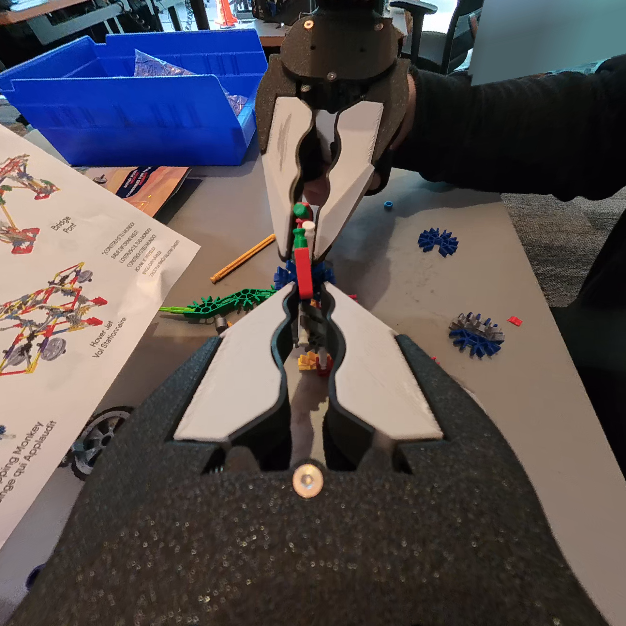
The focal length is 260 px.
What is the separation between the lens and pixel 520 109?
0.252 metres

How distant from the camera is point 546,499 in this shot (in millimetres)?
152

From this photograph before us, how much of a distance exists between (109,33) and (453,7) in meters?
2.371

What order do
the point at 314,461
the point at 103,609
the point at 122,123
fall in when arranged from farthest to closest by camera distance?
the point at 122,123 → the point at 314,461 → the point at 103,609

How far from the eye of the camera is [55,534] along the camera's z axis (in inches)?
6.01

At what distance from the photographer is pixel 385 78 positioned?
0.158m

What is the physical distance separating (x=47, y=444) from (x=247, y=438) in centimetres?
9.1

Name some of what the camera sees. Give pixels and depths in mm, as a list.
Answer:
- grey table [406, 281]: 247 mm
- instruction sheet [67, 288]: 116 mm
- blue bin [128, 111]: 322 mm

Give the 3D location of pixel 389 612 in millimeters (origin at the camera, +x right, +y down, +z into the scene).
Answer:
(11, 42, 37)

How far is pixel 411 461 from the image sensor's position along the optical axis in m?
0.058

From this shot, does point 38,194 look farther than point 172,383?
Yes

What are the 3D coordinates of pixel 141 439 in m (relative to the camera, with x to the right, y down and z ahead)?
(-0.041, 0.030, 0.062)

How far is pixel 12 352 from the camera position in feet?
0.324

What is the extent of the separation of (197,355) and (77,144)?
0.474m

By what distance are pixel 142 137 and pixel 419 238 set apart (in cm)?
37.9

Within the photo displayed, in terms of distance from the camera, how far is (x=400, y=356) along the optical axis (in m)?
0.086

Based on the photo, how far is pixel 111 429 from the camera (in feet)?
0.583
